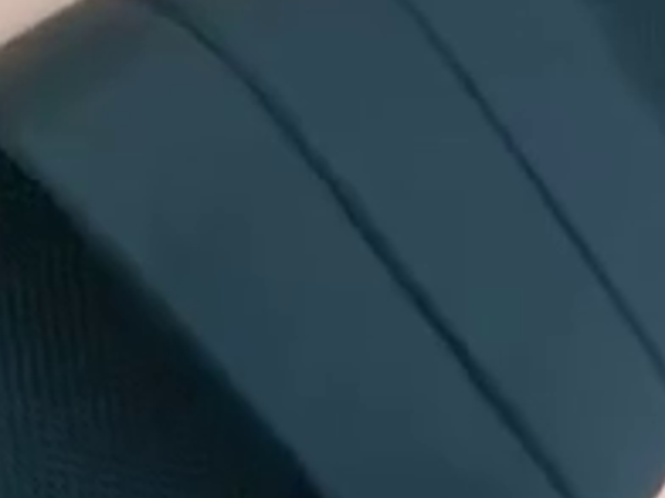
* **the spot at pixel (568, 55) camera distance (metres):** 0.13
* **the spot at pixel (49, 262) observed depth (metres):** 0.12
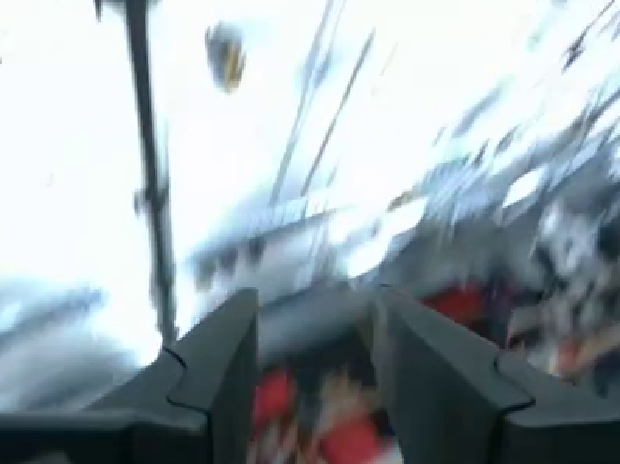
* **the spot at pixel (201, 349) camera distance (metres):** 0.07
* **the spot at pixel (201, 342) observed depth (metres):** 0.08
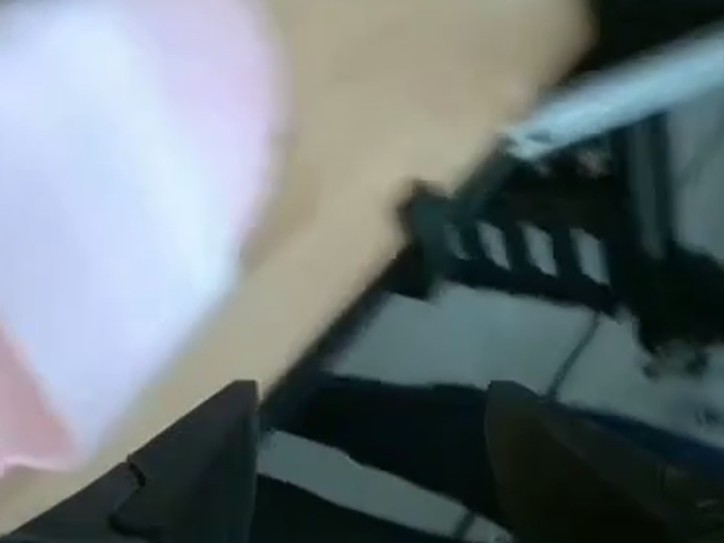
* **the spot at pixel (179, 167) camera distance (metres):** 0.15
* **the spot at pixel (277, 240) observed depth (metres):** 0.25
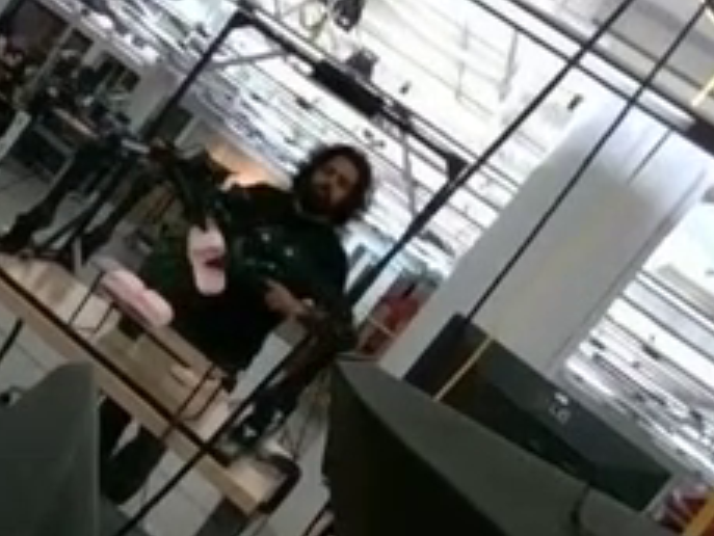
* **the spot at pixel (48, 472) camera distance (metres):** 0.07
* **the spot at pixel (1, 107) observed depth (metres):** 4.59
